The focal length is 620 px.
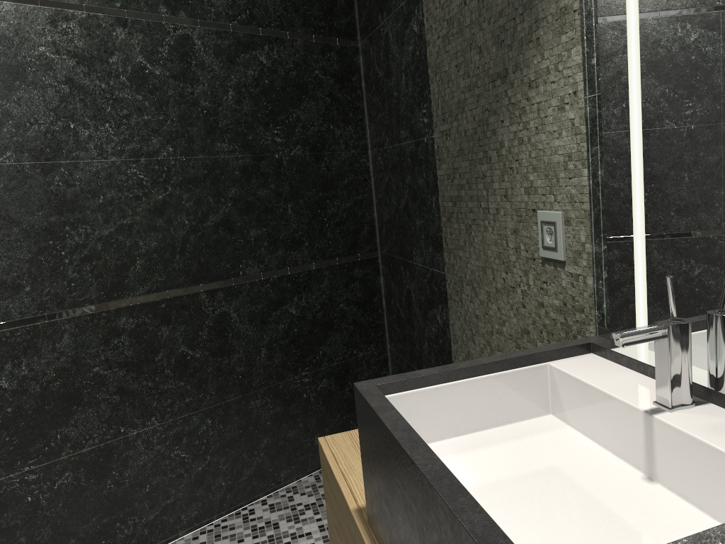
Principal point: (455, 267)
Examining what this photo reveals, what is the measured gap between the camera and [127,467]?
2510 mm

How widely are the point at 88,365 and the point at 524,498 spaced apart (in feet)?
6.58

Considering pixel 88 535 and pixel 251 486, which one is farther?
pixel 251 486

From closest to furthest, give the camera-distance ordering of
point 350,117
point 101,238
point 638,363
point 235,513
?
point 638,363, point 101,238, point 235,513, point 350,117

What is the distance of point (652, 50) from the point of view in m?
1.17

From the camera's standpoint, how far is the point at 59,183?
2.28m

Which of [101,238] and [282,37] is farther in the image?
[282,37]

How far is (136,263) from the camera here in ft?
8.21

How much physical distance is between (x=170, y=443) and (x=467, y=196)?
65.7 inches

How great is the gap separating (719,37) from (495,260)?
3.68ft

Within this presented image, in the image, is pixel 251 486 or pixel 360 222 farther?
pixel 360 222

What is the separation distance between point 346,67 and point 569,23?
6.58ft

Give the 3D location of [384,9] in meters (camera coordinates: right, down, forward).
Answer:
(-0.32, -1.18, 2.83)

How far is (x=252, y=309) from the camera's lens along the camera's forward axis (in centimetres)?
290

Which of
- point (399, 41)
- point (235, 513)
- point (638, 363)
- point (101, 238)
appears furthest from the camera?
point (235, 513)

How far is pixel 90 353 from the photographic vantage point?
2.39m

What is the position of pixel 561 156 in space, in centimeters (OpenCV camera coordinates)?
(27, -28, 159)

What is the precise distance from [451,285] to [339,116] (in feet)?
4.21

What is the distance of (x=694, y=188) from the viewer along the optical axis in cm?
111

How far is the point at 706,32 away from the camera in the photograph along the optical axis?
3.41 ft

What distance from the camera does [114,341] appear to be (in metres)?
2.45

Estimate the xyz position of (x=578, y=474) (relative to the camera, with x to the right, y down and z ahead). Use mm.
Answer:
(233, 392, 1168)

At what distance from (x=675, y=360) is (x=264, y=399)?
2.32 metres
